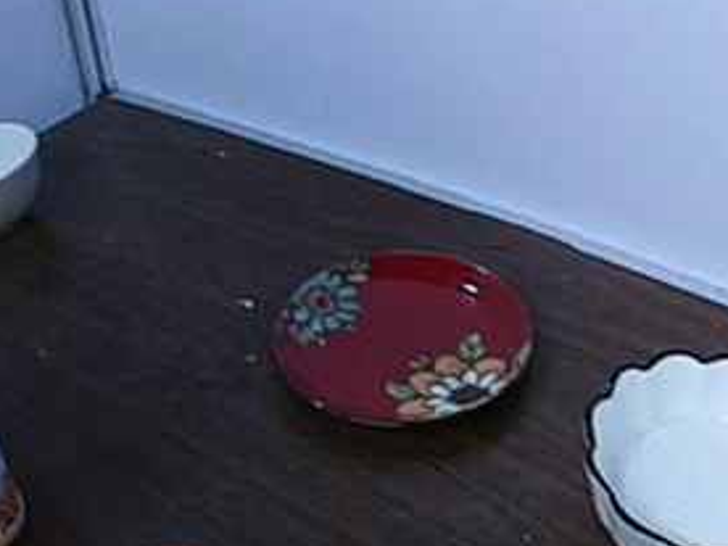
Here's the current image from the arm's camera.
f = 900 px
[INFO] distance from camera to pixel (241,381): 54 cm
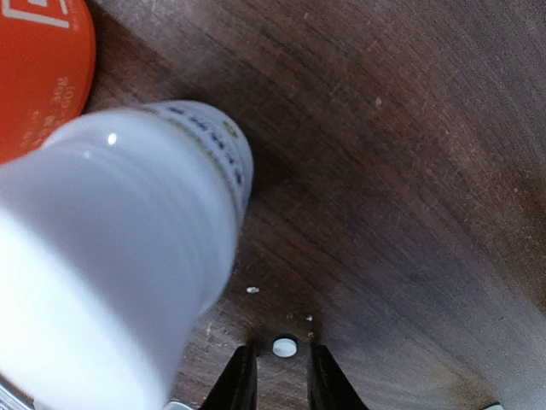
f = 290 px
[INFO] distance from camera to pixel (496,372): 11 cm
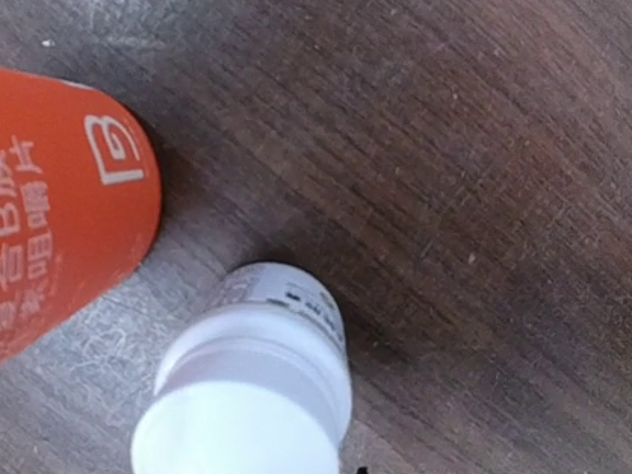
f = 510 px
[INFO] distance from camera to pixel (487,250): 12 cm
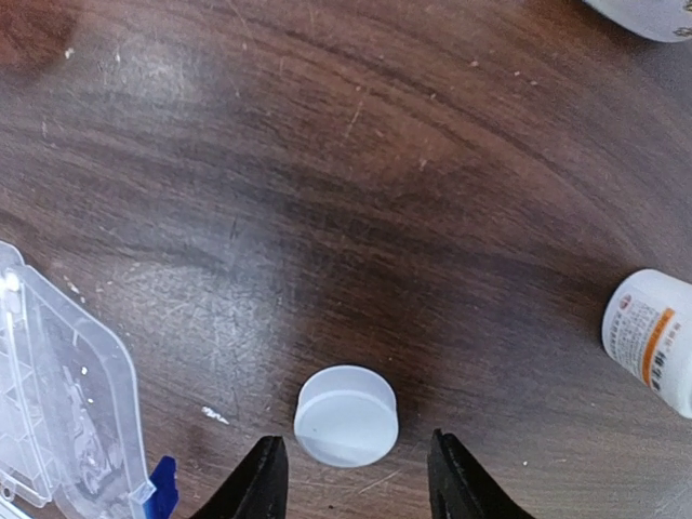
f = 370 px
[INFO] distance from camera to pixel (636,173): 9 cm
